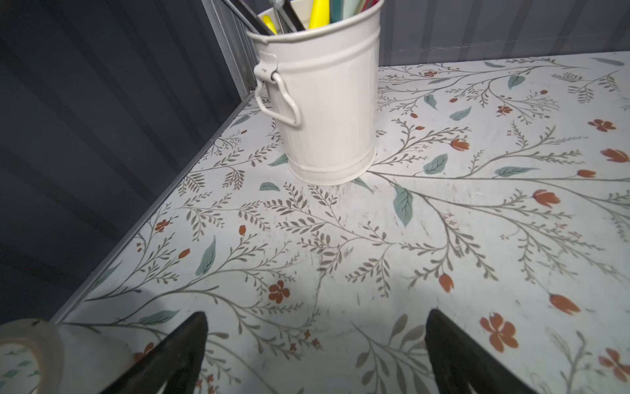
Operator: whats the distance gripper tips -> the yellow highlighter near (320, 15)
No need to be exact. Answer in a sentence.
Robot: The yellow highlighter near (320, 15) is 19 cm away.
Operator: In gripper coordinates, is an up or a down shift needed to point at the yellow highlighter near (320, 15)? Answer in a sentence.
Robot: Move up.
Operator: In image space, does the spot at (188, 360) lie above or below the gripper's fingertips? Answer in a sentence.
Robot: In the image, the spot at (188, 360) is below the gripper's fingertips.
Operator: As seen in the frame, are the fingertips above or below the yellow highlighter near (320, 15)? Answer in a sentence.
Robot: In the frame, the fingertips are below the yellow highlighter near (320, 15).
